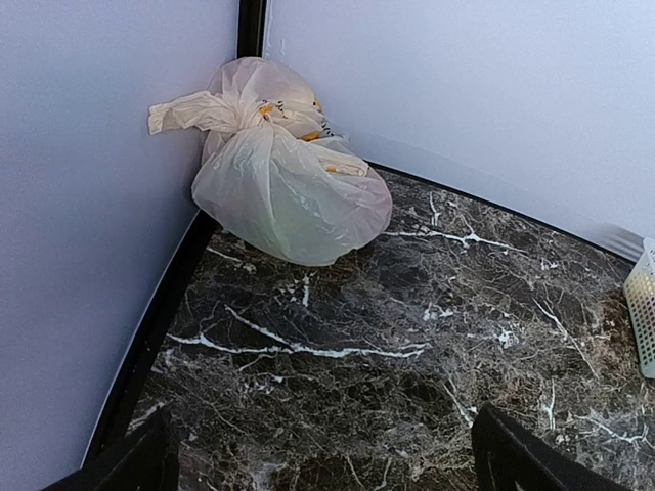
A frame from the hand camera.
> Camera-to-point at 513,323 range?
16.4 inches
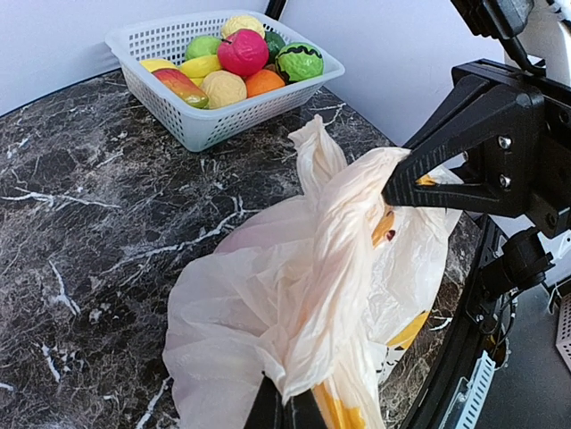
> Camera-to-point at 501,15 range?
3.1 inches
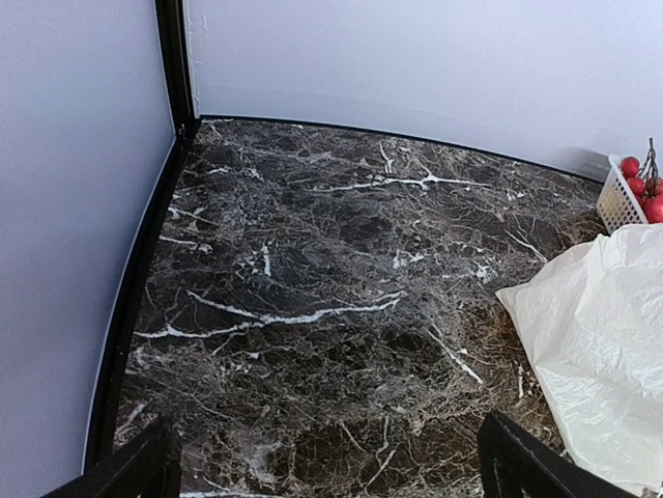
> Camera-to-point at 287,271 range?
15.1 inches
